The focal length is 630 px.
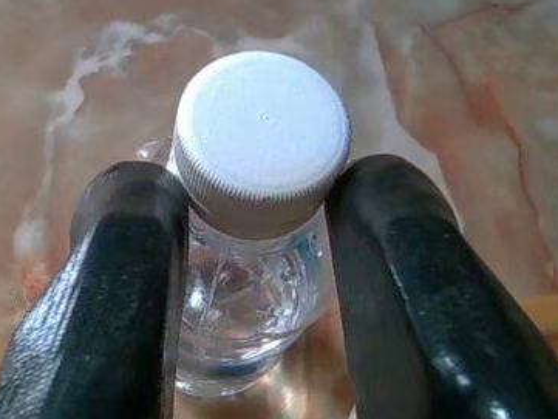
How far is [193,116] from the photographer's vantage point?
0.319 ft

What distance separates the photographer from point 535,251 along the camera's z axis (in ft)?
0.859

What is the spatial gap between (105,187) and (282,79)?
3.4cm

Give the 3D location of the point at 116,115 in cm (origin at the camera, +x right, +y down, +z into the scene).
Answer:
(-6.6, -3.8, 24.8)

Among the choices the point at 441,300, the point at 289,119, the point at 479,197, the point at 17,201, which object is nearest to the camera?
the point at 441,300

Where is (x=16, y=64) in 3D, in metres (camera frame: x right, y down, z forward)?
(-0.109, -0.060, 0.247)

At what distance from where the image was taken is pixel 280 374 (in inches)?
8.86

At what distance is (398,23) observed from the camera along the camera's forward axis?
0.293 metres

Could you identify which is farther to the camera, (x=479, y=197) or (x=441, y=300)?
(x=479, y=197)

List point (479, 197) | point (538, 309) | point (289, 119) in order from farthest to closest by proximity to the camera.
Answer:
point (479, 197)
point (538, 309)
point (289, 119)

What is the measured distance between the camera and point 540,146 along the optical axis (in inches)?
11.11

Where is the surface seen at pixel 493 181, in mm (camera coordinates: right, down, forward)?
(88, -12, 270)

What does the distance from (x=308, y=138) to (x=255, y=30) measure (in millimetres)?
190

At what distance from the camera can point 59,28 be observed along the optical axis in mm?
257

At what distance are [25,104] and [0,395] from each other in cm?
20.7

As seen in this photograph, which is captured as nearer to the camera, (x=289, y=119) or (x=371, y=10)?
(x=289, y=119)

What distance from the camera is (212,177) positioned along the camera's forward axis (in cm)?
9.4

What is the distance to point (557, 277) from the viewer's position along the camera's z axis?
0.851ft

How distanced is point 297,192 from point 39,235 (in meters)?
0.159

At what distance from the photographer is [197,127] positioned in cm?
9.7

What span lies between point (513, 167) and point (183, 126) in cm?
21.1

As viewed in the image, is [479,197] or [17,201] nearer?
[17,201]

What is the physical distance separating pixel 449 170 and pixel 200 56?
115 millimetres
